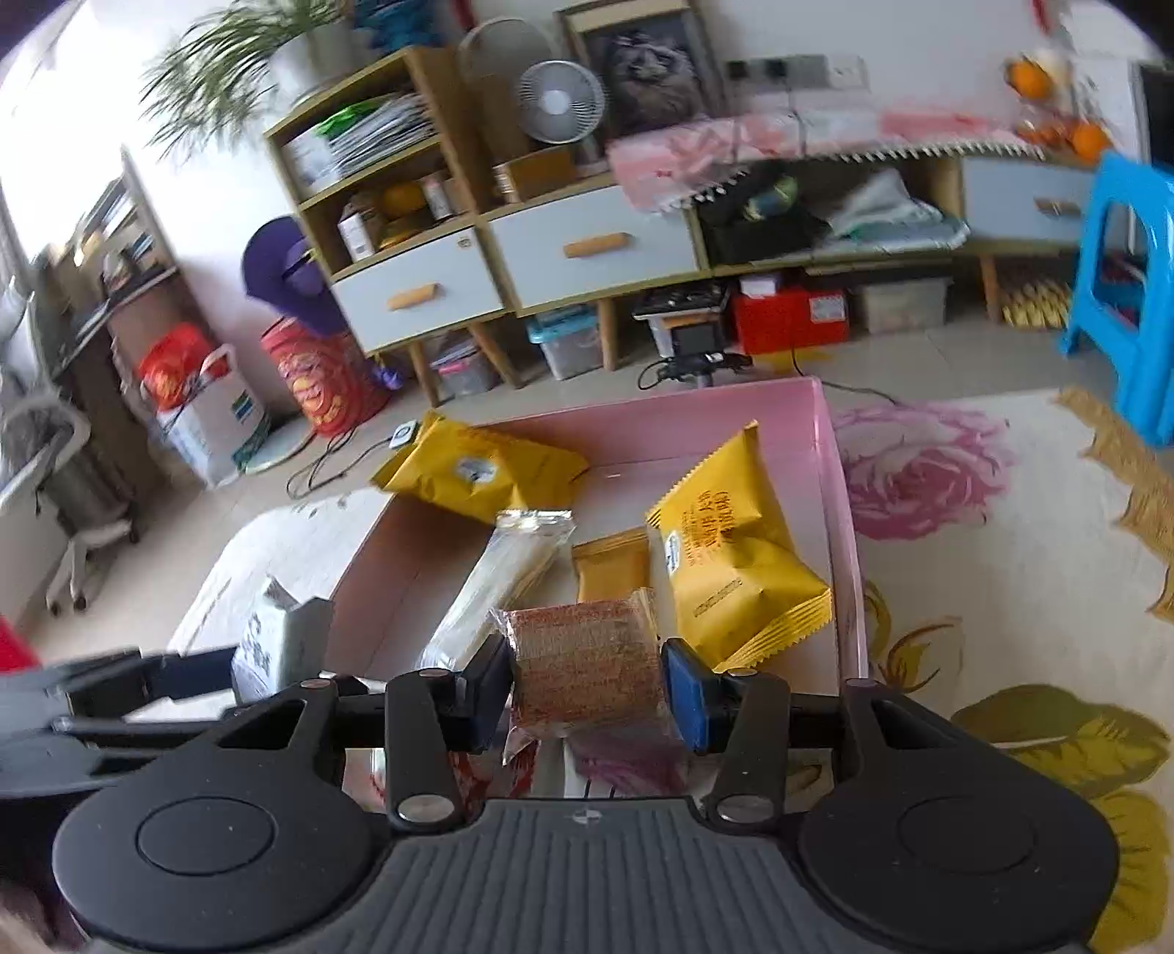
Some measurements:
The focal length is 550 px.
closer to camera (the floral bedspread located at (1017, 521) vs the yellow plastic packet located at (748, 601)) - The yellow plastic packet
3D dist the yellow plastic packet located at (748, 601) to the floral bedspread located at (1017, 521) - 173 millimeters
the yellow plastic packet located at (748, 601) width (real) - 51 millimeters
